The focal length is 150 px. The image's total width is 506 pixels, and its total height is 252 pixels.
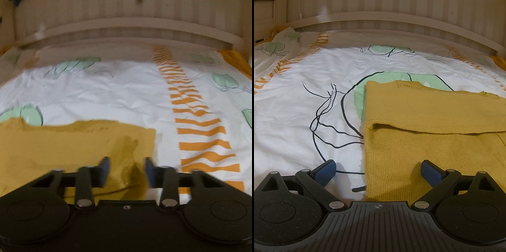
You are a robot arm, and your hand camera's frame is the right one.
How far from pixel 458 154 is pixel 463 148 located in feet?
0.047

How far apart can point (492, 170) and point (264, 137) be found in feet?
0.849

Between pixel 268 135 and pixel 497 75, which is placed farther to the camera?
pixel 497 75

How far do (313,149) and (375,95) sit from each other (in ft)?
0.427

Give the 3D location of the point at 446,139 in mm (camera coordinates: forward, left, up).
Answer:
(152, -76, -15)

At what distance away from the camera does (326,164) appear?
105 millimetres

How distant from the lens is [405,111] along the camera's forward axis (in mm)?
189

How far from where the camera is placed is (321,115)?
7.07 inches

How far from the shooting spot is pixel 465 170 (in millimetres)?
116

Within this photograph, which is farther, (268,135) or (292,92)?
(292,92)

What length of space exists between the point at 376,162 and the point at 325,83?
212 millimetres

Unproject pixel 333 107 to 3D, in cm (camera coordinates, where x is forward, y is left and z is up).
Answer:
(19.7, 6.6, 2.7)

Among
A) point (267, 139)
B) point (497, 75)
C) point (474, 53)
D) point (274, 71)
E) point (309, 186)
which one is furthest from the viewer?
point (474, 53)

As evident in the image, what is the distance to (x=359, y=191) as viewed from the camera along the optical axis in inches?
4.02

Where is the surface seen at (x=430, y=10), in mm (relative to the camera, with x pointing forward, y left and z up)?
(691, -341, 777)

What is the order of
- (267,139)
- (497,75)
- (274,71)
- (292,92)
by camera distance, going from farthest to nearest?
(497,75) > (274,71) > (292,92) > (267,139)

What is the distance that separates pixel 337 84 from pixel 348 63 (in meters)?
0.153

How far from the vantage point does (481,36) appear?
69.5 cm

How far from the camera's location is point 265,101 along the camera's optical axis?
19.8cm

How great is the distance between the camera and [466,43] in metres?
0.780

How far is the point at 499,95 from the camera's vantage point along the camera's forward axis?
0.935 feet

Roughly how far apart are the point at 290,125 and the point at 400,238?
171 millimetres

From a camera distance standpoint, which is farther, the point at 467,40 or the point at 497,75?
the point at 467,40
